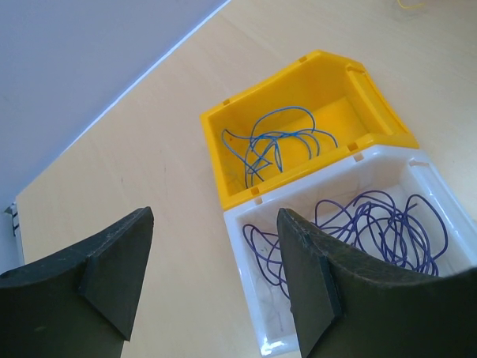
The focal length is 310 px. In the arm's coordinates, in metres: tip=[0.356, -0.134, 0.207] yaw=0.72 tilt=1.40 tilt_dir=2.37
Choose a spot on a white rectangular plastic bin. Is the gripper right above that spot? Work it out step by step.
White rectangular plastic bin: at (402, 171)
Where the gripper would land: (307, 279)
Error right in the image ~ 0.101 m
Error up in the image ~ 0.076 m
Image right, in the arm's axes = (cos(yaw), sin(yaw)) = (cos(0.72), sin(0.72)) = (0.752, 0.659)
Image up, in the arm's axes = (-sin(yaw), cos(yaw)) = (-0.659, 0.752)
Move = error right * image right + error up * image up = 0.101 * (0.752, 0.659) + 0.076 * (-0.659, 0.752) = (0.026, 0.124) m
Target = tip + move = (0.356, -0.134) + (0.026, 0.124) = (0.382, -0.010) m
Distance to move = sqrt(0.026**2 + 0.124**2) = 0.127 m
Lined up (within 0.02 m)? 0.127 >= 0.02, so no
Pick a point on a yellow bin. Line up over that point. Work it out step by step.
Yellow bin: at (330, 84)
Where the gripper would land: (307, 279)
Error right in the image ~ 0.060 m
Error up in the image ~ 0.192 m
Image right, in the arm's axes = (cos(yaw), sin(yaw)) = (cos(0.72), sin(0.72)) = (0.752, 0.659)
Image up, in the arm's axes = (-sin(yaw), cos(yaw)) = (-0.659, 0.752)
Move = error right * image right + error up * image up = 0.060 * (0.752, 0.659) + 0.192 * (-0.659, 0.752) = (-0.081, 0.184) m
Target = tip + move = (0.356, -0.134) + (-0.081, 0.184) = (0.275, 0.050) m
Distance to move = sqrt((-0.081)**2 + 0.184**2) = 0.201 m
Lined up already (within 0.02 m)? 0.201 >= 0.02, so no
